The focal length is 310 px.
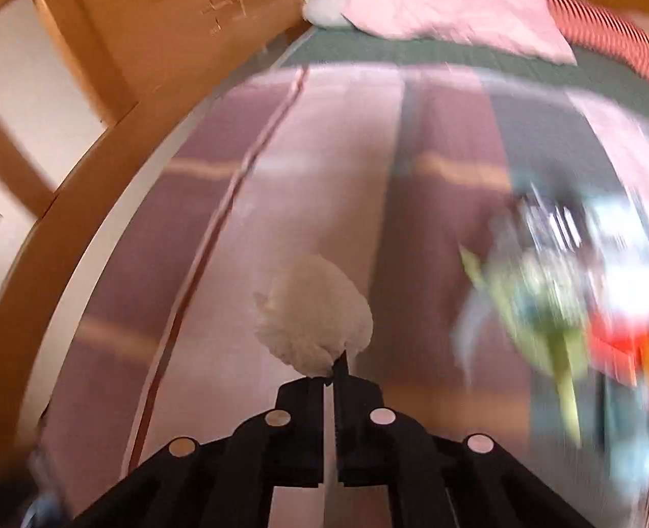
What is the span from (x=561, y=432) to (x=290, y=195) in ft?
0.949

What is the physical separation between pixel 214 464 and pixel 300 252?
7.57 inches

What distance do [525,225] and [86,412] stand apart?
411mm

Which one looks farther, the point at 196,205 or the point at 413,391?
the point at 196,205

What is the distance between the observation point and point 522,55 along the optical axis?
40.3 cm

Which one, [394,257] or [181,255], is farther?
[181,255]

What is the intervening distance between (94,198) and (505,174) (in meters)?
0.438

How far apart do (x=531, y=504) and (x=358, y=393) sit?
0.203ft

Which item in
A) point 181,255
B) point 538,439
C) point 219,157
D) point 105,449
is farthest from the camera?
point 219,157

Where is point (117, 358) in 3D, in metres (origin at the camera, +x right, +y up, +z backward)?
(-0.182, -0.081, -0.222)

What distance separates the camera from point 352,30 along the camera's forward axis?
54.7cm

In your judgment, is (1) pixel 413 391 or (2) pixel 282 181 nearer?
(1) pixel 413 391

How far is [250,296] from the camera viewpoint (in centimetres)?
23.3

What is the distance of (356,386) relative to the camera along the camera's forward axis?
0.312ft

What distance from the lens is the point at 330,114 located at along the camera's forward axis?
34.9 centimetres

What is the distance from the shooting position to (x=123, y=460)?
0.173 metres

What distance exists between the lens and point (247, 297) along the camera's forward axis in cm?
23.3

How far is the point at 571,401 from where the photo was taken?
0.469 feet

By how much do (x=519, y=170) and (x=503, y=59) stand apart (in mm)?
328

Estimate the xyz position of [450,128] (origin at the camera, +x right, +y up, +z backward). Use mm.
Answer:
(136, 148, -298)

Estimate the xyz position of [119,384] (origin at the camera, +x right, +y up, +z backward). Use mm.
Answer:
(-174, -100, -209)

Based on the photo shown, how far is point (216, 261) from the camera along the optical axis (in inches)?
10.15

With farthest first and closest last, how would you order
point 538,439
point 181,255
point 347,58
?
point 347,58, point 181,255, point 538,439
